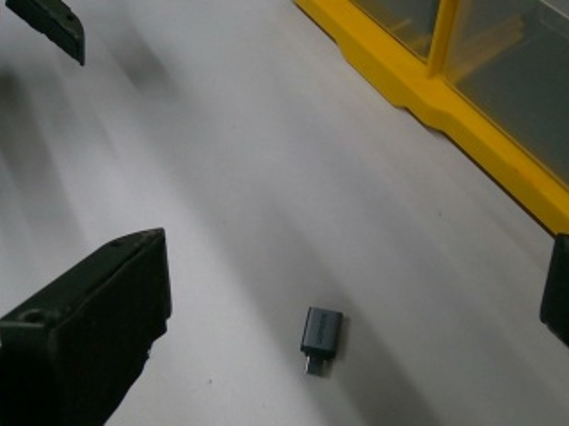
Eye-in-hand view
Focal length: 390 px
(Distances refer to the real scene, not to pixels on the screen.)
(1) Based on this photo, what's the distance between pixel (411, 316) and pixel (441, 98)? Reply in plain English.
Solution: About 104 mm, straight-line.
(2) distance camera pixel (557, 32)
Reply in plain English.
Solution: Roughly 121 mm.
(3) Point to the small dark adapter, then give the depth in mm. (Use "N/A" if it's out of view.)
Solution: (320, 339), 156 mm
